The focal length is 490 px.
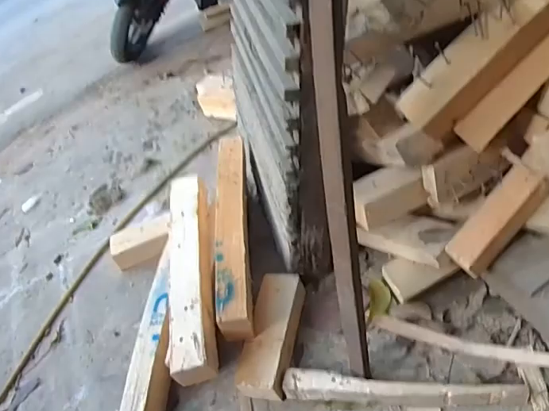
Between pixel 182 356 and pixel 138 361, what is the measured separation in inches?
5.87

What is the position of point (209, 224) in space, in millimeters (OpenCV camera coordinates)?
(-146, 40, 1077)

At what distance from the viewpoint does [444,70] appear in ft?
2.211

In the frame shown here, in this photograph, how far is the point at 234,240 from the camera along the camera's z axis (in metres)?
0.951

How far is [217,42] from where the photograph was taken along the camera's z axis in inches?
84.17

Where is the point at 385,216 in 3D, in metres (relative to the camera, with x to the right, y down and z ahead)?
(0.191, 0.018, 0.828)

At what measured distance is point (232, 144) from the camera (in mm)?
1162

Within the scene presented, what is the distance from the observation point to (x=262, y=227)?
4.016 ft

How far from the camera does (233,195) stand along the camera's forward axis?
40.92 inches

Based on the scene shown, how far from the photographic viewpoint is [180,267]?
95.2 cm

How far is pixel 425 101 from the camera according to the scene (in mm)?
691

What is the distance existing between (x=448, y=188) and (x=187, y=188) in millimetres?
592

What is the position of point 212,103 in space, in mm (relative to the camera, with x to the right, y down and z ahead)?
(-207, -317, 1521)

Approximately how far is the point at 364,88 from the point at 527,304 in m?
0.459

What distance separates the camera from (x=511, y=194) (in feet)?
2.393
